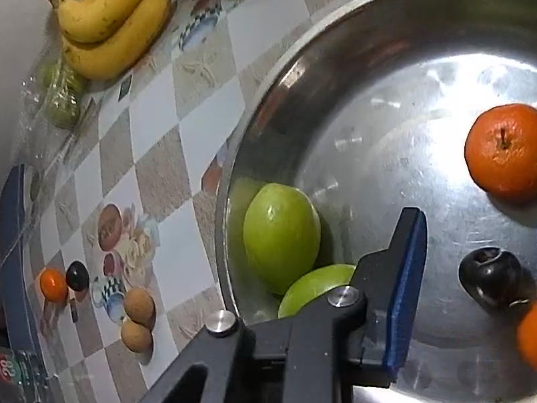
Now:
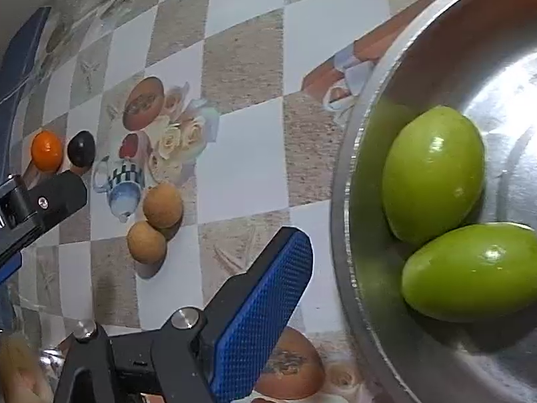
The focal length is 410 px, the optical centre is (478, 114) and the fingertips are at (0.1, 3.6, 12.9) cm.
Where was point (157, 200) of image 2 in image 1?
[131, 301]
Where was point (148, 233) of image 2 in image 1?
[133, 328]
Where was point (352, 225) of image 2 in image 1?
[235, 291]
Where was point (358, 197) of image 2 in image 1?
[236, 268]
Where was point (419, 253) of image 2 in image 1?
[283, 302]
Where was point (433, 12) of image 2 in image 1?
[255, 103]
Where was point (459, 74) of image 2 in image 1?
[300, 142]
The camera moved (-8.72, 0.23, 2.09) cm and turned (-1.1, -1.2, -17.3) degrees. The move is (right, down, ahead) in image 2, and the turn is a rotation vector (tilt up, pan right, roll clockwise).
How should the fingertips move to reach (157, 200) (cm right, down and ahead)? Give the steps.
Match in image 1: (131, 301)
Lens distortion: too large to triangulate
Depth by eye: about 16.7 cm
Right of the camera: about -17.3 cm
Down from the camera: about 4.6 cm
Offset = (right, down, depth) - fingertips = (-17.3, 4.6, 16.7) - (0.1, 3.6, 12.9) = (-17.4, 1.0, 3.8) cm
Between the fingers? no
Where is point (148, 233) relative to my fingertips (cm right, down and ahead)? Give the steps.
Match in image 1: (133, 328)
Lens distortion: too large to triangulate
Depth by eye: about 16.4 cm
Right of the camera: about -18.2 cm
Down from the camera: about 6.5 cm
Offset = (right, down, depth) - fingertips = (-18.2, 6.5, 16.4) - (0.1, 3.6, 12.9) = (-18.3, 2.9, 3.5) cm
Between the fingers? no
